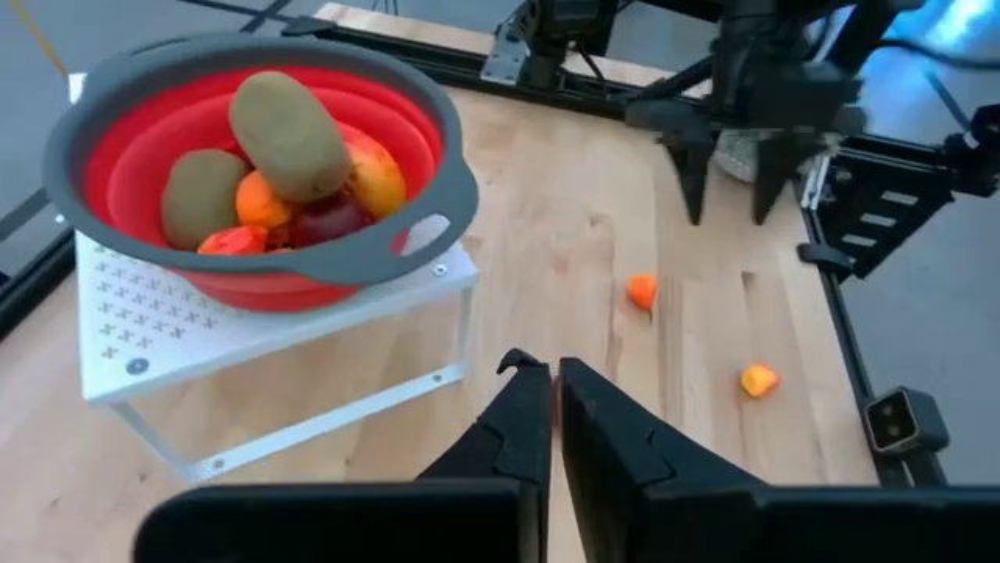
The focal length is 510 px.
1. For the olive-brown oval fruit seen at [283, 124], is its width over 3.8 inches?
No.
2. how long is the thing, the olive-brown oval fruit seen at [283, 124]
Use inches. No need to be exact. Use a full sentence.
From one end to the other, the olive-brown oval fruit seen at [283, 124] is roughly 3 inches.
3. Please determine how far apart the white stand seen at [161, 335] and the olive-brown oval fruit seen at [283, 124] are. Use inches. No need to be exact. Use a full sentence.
The distance of the white stand seen at [161, 335] from the olive-brown oval fruit seen at [283, 124] is about 5 inches.
